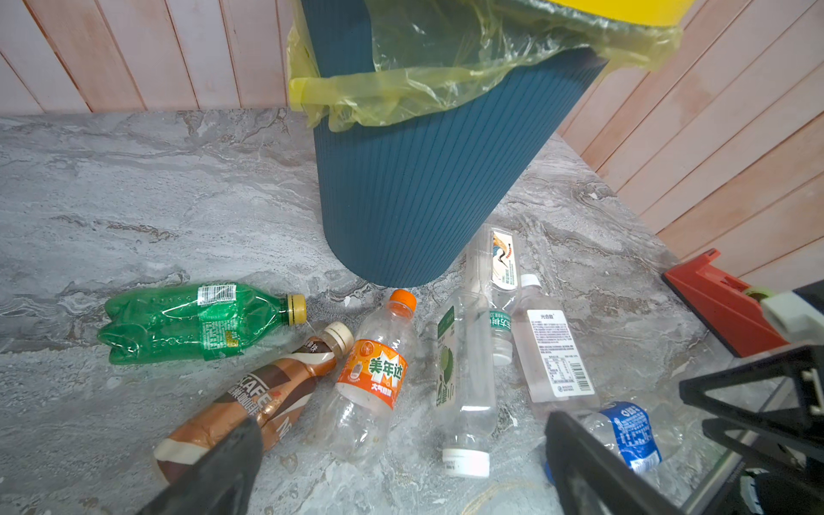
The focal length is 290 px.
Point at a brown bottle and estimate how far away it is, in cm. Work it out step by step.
Location: (270, 395)
Edges: (239, 381), (283, 436)
Apparent size = √((283 - 239)² + (436 - 381)²) = 70 px
True size ≈ 5.4 cm
Distance = focal length × true size / apparent size = 290 × 5.4 / 70 = 22.4 cm
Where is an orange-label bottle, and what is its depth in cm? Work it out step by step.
Location: (376, 365)
Edges: (348, 357), (402, 383)
Apparent size = √((402 - 348)² + (383 - 357)²) = 60 px
True size ≈ 5.3 cm
Distance = focal length × true size / apparent size = 290 × 5.3 / 60 = 25.6 cm
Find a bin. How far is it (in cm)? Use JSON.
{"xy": [416, 179], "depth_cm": 22.1}
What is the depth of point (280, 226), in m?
0.379
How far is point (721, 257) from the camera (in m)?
0.549
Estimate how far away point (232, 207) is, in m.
0.377
